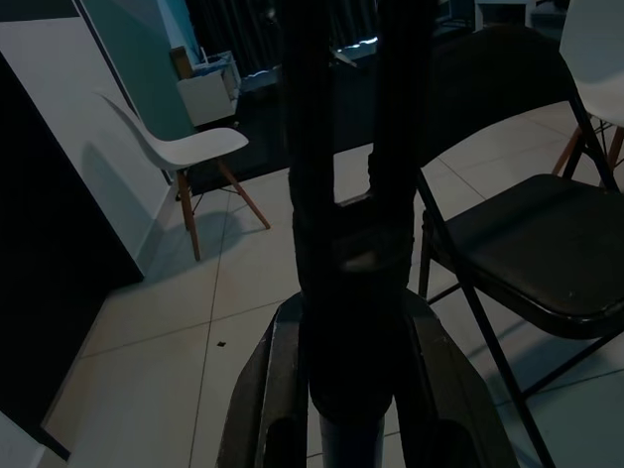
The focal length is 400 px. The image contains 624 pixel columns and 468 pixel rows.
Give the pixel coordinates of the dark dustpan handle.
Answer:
[349, 245]

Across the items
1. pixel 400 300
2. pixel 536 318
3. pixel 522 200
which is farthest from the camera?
pixel 522 200

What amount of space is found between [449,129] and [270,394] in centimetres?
73.9

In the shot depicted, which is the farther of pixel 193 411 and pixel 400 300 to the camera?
pixel 193 411

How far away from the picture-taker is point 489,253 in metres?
0.725

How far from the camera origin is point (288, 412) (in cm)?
6.6

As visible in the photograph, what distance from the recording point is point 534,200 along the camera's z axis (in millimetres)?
829

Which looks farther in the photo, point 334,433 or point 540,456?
point 540,456

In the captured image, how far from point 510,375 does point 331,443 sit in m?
0.682

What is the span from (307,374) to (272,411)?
12 mm

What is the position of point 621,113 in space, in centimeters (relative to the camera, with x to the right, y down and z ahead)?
(75.8, -29.5, 95.2)

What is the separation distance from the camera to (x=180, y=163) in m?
1.354

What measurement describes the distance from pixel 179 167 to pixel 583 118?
3.794 feet

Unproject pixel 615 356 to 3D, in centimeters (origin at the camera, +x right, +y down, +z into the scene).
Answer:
(66.7, 26.9, 86.1)

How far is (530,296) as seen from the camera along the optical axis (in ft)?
2.013

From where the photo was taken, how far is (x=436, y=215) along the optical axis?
668 mm

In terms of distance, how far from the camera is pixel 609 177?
2.576 ft

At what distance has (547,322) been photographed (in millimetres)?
591
